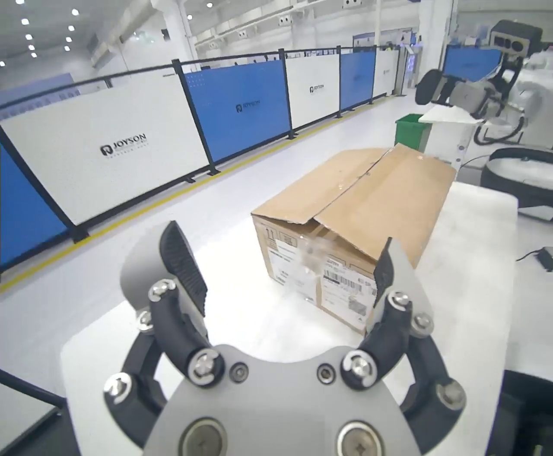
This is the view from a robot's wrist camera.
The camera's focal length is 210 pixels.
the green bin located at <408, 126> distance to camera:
1721 mm.
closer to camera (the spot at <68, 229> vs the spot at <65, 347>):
The spot at <65, 347>.
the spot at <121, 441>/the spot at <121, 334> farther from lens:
The spot at <121, 334>.
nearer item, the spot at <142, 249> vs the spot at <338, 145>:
The spot at <142, 249>.
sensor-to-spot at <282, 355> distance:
316 mm.
